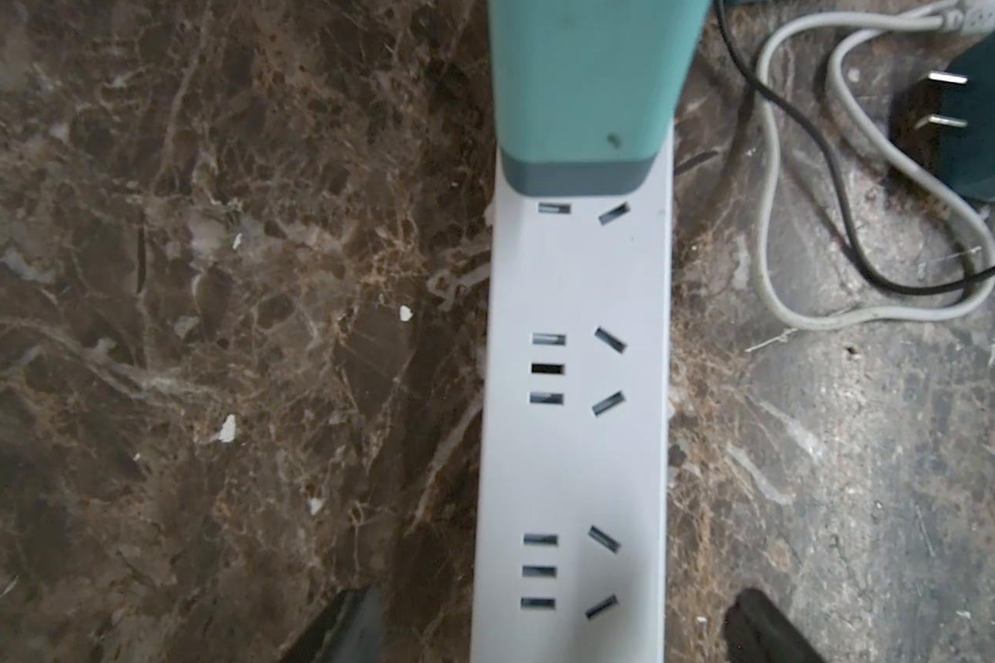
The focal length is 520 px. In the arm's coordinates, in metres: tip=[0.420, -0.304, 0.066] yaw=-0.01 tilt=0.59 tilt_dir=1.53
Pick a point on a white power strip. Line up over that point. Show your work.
White power strip: at (569, 553)
Where the gripper would land: (548, 573)
Gap right in the picture ≈ 0.004 m
Gap up in the picture ≈ 0.004 m
Picture right, in the arm's axes = (cos(yaw), sin(yaw)) = (cos(-0.01), sin(-0.01)) = (1.000, -0.010)
Picture up, in the arm's axes = (-sin(yaw), cos(yaw)) = (0.010, 1.000)
Move = gap right × picture right + gap up × picture up = 0.004 × (1.000, -0.010) + 0.004 × (0.010, 1.000) = (0.004, 0.004) m
New position = tip + move = (0.420, -0.304) + (0.004, 0.004) = (0.424, -0.300) m
Distance to move = √(0.004² + 0.004²) = 0.006 m
Lined up already (within 0.02 m)? 0.006 < 0.02, so yes
